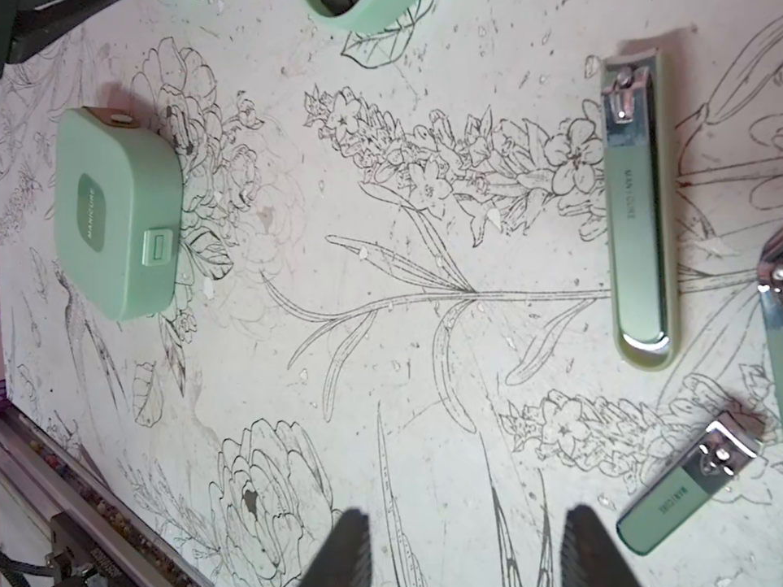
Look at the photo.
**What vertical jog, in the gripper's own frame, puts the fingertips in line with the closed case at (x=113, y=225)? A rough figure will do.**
Move the gripper 5 centimeters down.

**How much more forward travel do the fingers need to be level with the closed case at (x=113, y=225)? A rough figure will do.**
That'd be 22 centimeters.

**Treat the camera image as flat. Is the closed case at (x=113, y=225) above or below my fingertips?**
The closed case at (x=113, y=225) appears above the fingertips in the camera image.

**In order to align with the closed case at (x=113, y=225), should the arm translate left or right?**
Looks like left.

